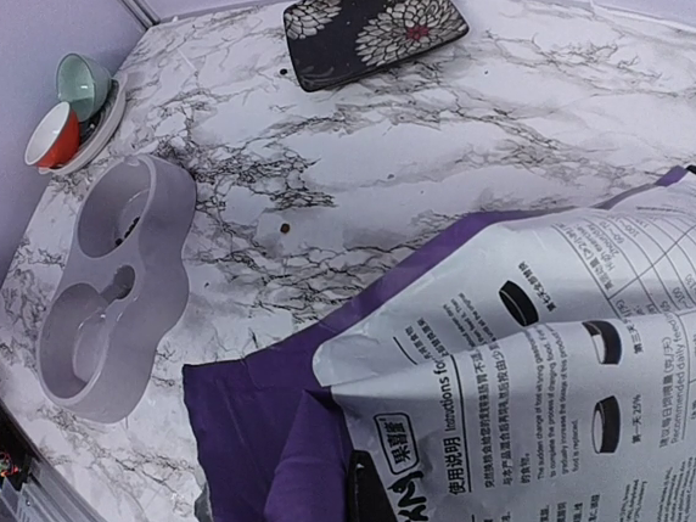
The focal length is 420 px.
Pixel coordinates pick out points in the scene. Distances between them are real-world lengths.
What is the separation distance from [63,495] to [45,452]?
0.210 feet

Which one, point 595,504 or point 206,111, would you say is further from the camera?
point 206,111

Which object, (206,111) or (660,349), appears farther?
(206,111)

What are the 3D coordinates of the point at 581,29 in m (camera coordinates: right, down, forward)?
(0.258, -0.254, 0.365)

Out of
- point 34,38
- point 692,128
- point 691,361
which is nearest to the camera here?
point 691,361

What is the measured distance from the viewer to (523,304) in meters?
0.122

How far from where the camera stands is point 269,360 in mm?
138

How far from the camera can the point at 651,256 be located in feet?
0.374

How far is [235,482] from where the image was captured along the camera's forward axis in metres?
0.093

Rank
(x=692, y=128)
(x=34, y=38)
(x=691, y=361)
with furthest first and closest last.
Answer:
(x=34, y=38), (x=692, y=128), (x=691, y=361)

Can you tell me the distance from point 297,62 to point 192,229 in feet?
0.721

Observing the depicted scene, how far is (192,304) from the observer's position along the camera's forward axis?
385mm

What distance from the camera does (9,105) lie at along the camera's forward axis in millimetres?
514

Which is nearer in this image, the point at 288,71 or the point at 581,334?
the point at 581,334

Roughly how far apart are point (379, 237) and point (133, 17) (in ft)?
2.479

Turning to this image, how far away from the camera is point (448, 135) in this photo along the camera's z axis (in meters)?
0.365

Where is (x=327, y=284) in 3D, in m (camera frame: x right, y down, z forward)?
(-0.017, 0.019, 0.348)

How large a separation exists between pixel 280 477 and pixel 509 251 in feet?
0.313

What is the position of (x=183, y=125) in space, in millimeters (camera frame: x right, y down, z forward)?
(-214, -176, 498)

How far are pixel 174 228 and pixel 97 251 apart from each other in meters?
0.107

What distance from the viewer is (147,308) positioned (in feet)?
1.173

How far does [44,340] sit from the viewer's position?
0.376 m

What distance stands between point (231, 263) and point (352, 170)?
0.467ft
